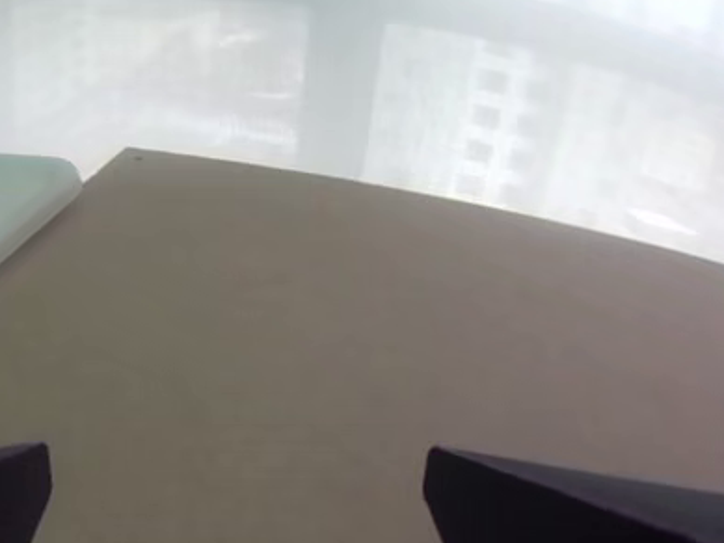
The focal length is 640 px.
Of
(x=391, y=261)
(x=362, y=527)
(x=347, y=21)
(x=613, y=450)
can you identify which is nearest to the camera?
(x=362, y=527)

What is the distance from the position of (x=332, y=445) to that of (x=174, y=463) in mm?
73

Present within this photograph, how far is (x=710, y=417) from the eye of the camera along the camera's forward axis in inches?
14.01

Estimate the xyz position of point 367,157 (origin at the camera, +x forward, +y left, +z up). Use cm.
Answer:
(78.2, -0.9, 14.0)

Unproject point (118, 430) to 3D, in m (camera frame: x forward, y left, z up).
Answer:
(0.270, 0.109, -0.073)

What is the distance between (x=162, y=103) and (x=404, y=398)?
576 millimetres

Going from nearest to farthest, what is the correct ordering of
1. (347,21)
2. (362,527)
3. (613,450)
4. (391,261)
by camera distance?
(362,527), (613,450), (391,261), (347,21)

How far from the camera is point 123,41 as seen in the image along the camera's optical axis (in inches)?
28.32

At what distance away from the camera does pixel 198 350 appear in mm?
332

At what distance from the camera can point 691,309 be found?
0.482 meters

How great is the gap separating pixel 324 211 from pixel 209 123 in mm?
326

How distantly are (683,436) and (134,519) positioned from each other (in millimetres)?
301

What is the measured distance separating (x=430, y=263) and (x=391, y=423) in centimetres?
18.0

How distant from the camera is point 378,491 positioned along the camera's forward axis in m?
0.269

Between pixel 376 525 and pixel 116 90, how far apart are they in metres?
0.679

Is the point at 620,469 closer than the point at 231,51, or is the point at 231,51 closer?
the point at 620,469

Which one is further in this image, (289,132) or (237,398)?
(289,132)

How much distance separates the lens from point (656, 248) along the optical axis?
1.896 ft

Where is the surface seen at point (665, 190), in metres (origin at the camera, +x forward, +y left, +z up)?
(0.777, -0.404, 0.107)

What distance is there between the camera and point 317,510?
253 mm

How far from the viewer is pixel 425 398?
1.083 feet

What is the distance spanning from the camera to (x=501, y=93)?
0.741 m

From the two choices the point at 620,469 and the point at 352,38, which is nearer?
the point at 620,469
